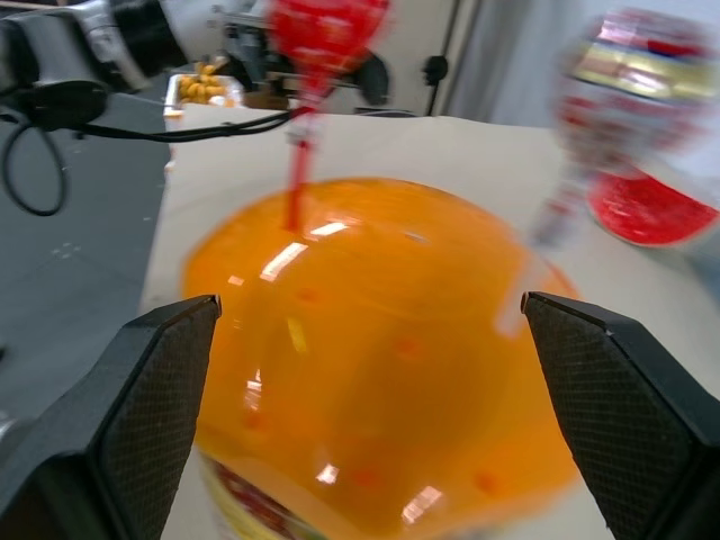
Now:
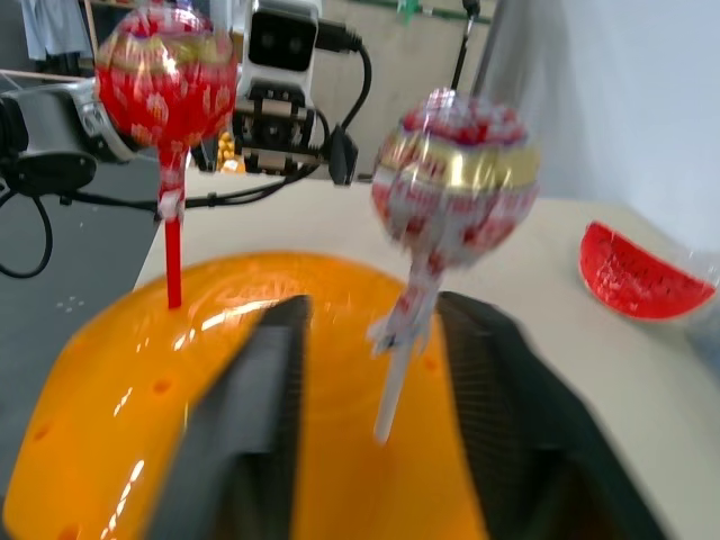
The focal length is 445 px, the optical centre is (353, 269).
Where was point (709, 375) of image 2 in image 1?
[708, 294]
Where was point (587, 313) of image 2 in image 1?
[595, 240]
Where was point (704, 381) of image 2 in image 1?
[703, 300]
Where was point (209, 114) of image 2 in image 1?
moved
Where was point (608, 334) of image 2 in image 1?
[615, 259]
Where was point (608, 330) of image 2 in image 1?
[615, 255]
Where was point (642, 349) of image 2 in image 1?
[647, 272]
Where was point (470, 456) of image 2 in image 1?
on the gripper
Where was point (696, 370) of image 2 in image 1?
[696, 290]
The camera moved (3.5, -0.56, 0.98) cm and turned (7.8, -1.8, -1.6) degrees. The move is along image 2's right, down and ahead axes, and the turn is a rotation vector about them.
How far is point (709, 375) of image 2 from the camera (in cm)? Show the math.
In image 1: (708, 294)
Lens distortion: small
Without the rotation = (708, 294) rotated by (-7.8, 1.8, 1.6) degrees = (737, 368)
Parallax in x = 737 − 709 = 28 px
Pixels from centre = 737 − 353 = 384 px
Depth = (focal length × move right − pixels from centre × move ahead) / parallax = (445 × 3.5 − 384 × 0.98) / 28 = (1557.5 − 376.32) / 28 = 1181.18 / 28 = 42.2 cm
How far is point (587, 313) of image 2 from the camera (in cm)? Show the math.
In image 1: (595, 240)
Lens distortion: small
Without the rotation = (595, 240) rotated by (-7.8, 1.8, 1.6) degrees = (614, 308)
Parallax in x = 614 − 587 = 27 px
Pixels from centre = 614 − 353 = 261 px
Depth = (focal length × move right − pixels from centre × move ahead) / parallax = (445 × 3.5 − 261 × 0.98) / 27 = (1557.5 − 255.78) / 27 = 1301.72 / 27 = 48.2 cm
